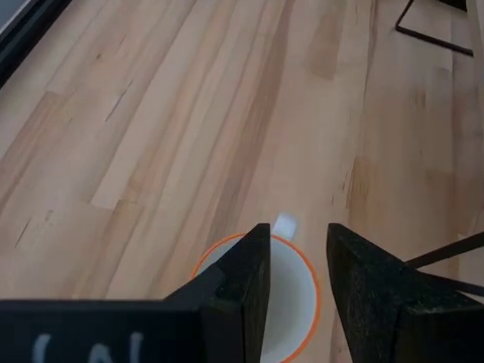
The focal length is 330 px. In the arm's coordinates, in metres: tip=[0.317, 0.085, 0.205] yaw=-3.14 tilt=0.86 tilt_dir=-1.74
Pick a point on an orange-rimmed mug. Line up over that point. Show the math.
Orange-rimmed mug: pixel (287, 293)
Going straight down, the gripper lands at: (241, 317)
Gap right in the picture ≈ 0.021 m
Gap up in the picture ≈ 0.005 m
Picture right, in the arm's axes = (cos(yaw), sin(yaw)) = (cos(-3.14), sin(-3.14)) = (-1.000, -0.002)
Picture up, in the arm's axes = (-sin(yaw), cos(yaw)) = (0.002, -1.000)
Move = gap right × picture right + gap up × picture up = 0.021 × (-1.000, -0.002) + 0.005 × (0.002, -1.000) = (-0.021, -0.005) m
New position = tip + move = (0.317, 0.085) + (-0.021, -0.005) = (0.296, 0.080) m
Distance to move = √((-0.021)² + (-0.005)²) = 0.022 m
Lined up before the move (within 0.02 m)? 0.022 ≥ 0.02, so no
